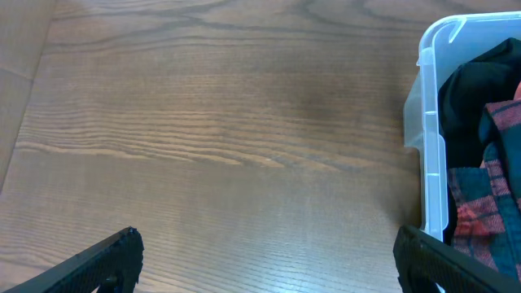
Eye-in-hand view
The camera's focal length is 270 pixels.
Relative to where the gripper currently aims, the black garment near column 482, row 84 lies 20.6 cm right and 1.7 cm up.
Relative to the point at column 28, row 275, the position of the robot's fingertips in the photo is higher.
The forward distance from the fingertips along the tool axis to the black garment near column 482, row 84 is 17.5 cm.
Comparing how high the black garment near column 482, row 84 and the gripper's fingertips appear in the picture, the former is higher.
